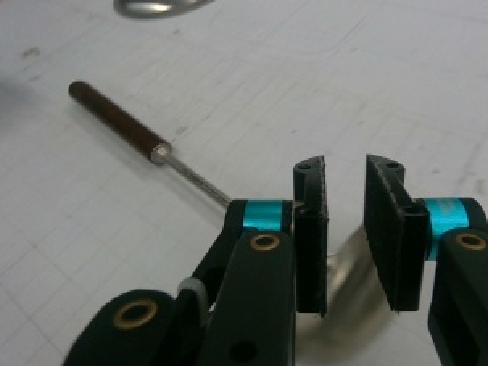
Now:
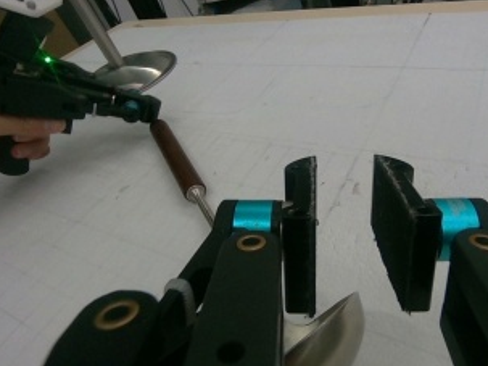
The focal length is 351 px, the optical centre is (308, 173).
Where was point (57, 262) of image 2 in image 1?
[105, 209]
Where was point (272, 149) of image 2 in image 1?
[367, 112]
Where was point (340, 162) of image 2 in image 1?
[457, 146]
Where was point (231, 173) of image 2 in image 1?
[314, 134]
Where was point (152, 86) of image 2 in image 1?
[208, 2]
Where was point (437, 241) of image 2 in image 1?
on the gripper
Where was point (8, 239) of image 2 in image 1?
[48, 169]
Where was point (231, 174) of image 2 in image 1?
[315, 137]
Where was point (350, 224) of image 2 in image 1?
hidden
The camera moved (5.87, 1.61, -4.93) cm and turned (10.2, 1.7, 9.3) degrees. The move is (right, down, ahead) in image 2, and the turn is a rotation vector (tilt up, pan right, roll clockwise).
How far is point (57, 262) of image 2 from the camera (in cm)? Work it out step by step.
Same point in image 1: (105, 209)
Lens distortion: small
With the camera's turn undone = (105, 209) rotated by (-10.2, -1.7, -9.3) degrees = (96, 311)
Disparity in y = 311 - 262 = 49 px
Pixels from centre = 311 - 173 = 138 px
Depth = (focal length * move down - pixels from centre * move ahead) / disparity = (351 * 1.61 - 138 * (-4.93)) / 49 = (565.11 - (-680.34)) / 49 = 1245.45 / 49 = 25.4 cm
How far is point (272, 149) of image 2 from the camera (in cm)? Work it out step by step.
Same point in image 1: (367, 112)
Lens distortion: small
With the camera's turn undone = (367, 112) rotated by (-10.2, -1.7, -9.3) degrees = (350, 167)
Disparity in x = 350 - 272 = 78 px
Pixels from centre = 350 - 308 = 42 px
Depth = (focal length * move right - pixels from centre * move ahead) / disparity = (351 * 5.87 - 42 * (-4.93)) / 78 = (2060.37 - (-207.06)) / 78 = 2267.43 / 78 = 29.1 cm
